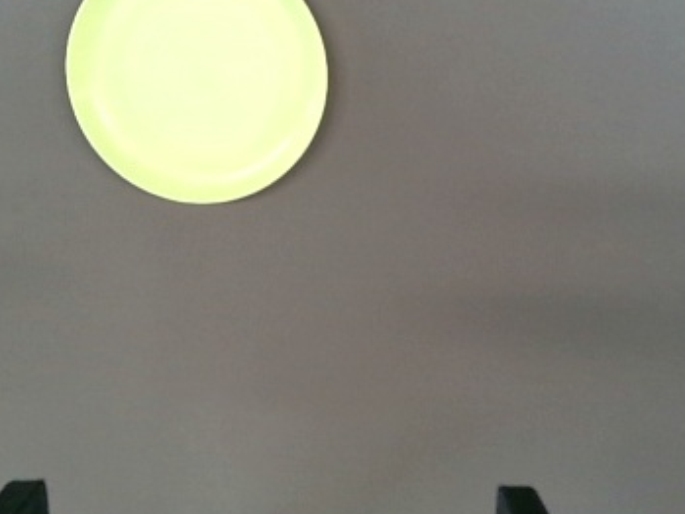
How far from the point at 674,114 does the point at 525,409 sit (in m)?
0.263

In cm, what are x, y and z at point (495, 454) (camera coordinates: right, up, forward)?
(13.0, -16.8, 65.6)

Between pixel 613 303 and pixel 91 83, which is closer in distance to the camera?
pixel 91 83

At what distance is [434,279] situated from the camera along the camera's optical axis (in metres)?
0.601

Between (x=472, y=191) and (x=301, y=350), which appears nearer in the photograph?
(x=472, y=191)

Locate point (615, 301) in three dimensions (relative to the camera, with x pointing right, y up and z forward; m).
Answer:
(0.218, -0.035, 0.610)

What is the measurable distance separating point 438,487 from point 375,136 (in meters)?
0.312

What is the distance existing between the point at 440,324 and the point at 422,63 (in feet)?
0.679

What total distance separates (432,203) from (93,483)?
0.378m

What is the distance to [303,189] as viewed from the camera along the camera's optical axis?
0.575 meters

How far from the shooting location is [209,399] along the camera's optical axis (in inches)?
24.90

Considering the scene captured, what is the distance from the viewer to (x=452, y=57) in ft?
1.788

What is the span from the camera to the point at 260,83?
21.44 inches

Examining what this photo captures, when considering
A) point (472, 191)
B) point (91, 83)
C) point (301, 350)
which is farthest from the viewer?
point (301, 350)

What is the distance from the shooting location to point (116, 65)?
21.18 inches

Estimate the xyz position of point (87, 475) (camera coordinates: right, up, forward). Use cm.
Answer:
(-22.0, -18.8, 65.5)

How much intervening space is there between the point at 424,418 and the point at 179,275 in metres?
0.235

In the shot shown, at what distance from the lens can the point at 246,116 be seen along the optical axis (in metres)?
0.552

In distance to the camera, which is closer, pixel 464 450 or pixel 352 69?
pixel 352 69

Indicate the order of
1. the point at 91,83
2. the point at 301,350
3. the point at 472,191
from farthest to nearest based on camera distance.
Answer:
the point at 301,350 → the point at 472,191 → the point at 91,83

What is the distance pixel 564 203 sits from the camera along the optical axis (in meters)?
0.582

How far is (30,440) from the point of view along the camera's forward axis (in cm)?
64.3

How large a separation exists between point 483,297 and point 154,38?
318 millimetres
